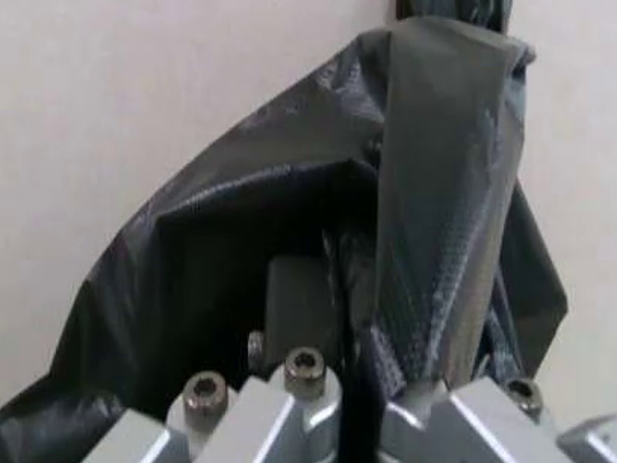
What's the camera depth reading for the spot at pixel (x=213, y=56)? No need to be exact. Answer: 11 in
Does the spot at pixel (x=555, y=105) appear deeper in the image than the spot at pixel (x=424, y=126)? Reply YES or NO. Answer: YES
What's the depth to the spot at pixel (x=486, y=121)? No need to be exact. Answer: 4 in
